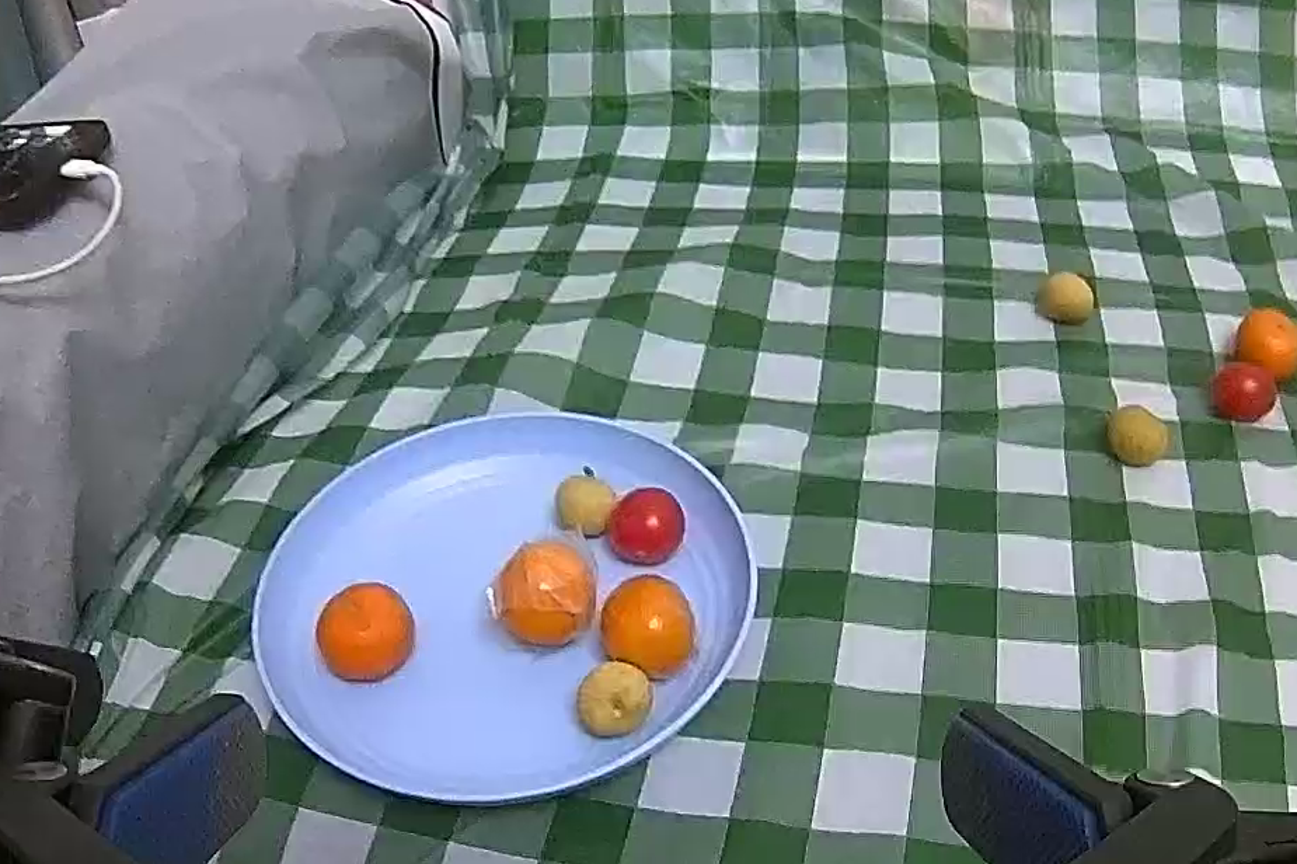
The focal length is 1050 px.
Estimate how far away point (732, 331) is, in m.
0.544
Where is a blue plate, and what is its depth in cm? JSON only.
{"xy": [476, 723], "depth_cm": 37.9}
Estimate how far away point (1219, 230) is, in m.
0.554
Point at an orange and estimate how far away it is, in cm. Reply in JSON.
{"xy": [368, 634], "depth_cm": 38.6}
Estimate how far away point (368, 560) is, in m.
0.438
